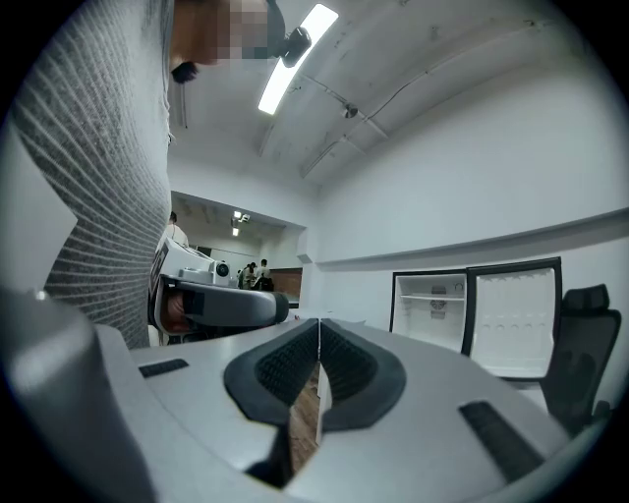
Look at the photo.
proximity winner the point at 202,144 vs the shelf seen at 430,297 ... the shelf seen at 430,297
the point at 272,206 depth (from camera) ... 8.5ft
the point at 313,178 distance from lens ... 9.8ft
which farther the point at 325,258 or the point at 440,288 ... the point at 325,258
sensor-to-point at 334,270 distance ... 7.9ft
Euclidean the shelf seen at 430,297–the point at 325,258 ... 6.0ft
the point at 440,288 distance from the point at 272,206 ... 8.6ft
